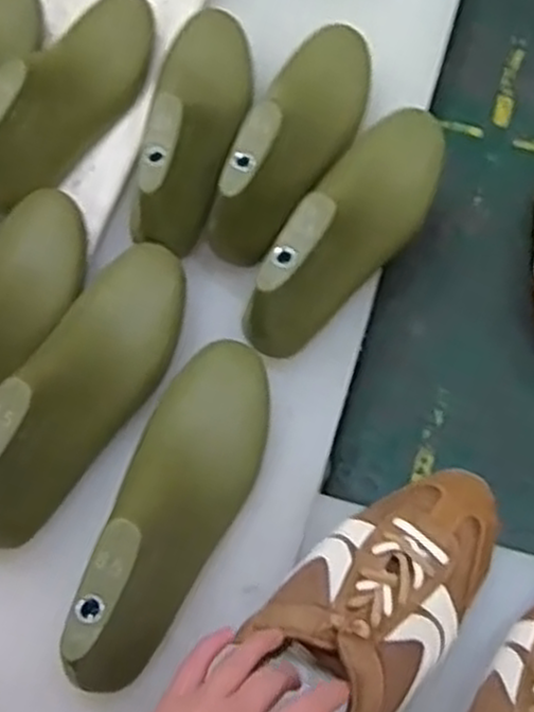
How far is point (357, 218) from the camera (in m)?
0.58
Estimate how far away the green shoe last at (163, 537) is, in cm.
52.1
